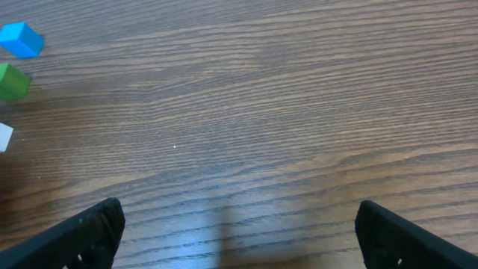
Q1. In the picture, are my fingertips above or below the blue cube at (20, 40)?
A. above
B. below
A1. B.

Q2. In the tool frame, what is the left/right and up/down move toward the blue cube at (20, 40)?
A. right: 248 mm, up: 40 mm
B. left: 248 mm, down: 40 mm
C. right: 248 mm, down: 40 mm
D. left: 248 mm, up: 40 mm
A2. D.

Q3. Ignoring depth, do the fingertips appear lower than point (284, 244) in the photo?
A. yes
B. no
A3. B.

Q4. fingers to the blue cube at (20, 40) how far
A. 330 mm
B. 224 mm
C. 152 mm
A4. A.

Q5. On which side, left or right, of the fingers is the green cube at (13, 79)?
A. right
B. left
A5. B.

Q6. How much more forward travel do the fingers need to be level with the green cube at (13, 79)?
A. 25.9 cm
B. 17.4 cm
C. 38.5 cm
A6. B.

